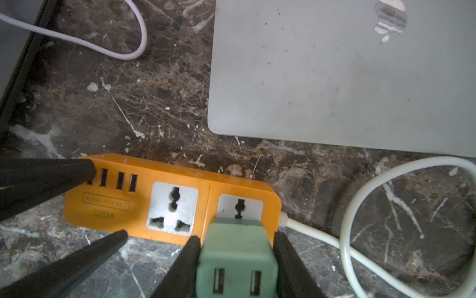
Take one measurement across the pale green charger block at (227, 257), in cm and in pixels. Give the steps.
Physical size ≈ 3.7 cm
Edges: (198, 257), (275, 257)
Size in pixels = 275 − 198 = 77 px
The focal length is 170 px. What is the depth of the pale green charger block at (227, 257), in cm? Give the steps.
Distance from the camera = focal length × physical size / size in pixels = 170 × 3.7 / 77 = 8.2 cm
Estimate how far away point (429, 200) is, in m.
0.163
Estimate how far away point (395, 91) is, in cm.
14.6
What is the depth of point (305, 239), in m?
0.159
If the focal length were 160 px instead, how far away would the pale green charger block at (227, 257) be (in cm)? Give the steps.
Distance from the camera = focal length × physical size / size in pixels = 160 × 3.7 / 77 = 7.7 cm
